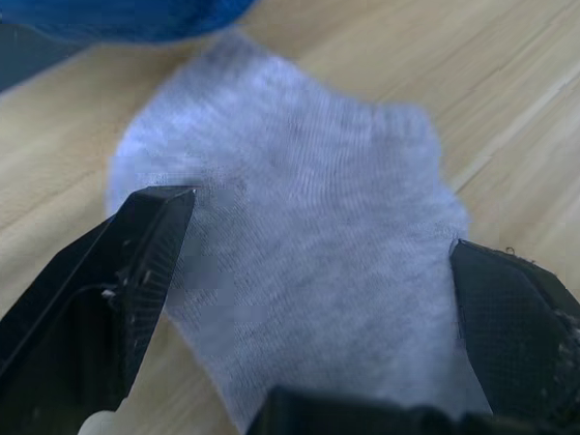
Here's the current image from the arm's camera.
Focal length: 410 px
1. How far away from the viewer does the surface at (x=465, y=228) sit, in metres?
0.114
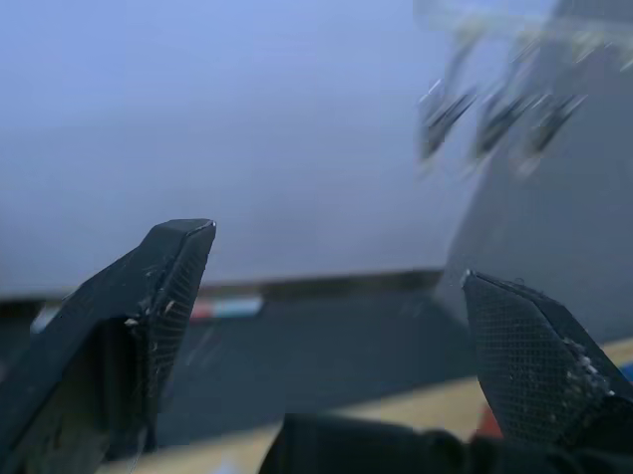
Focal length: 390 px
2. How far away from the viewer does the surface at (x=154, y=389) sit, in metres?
0.067
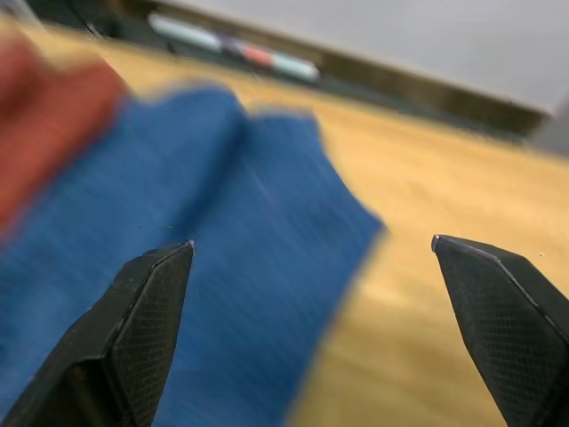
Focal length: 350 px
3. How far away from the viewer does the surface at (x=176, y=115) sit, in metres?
0.181
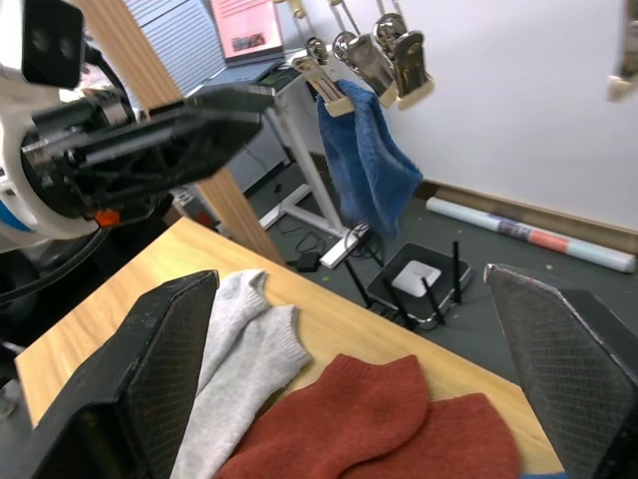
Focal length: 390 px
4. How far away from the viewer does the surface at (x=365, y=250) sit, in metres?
1.315
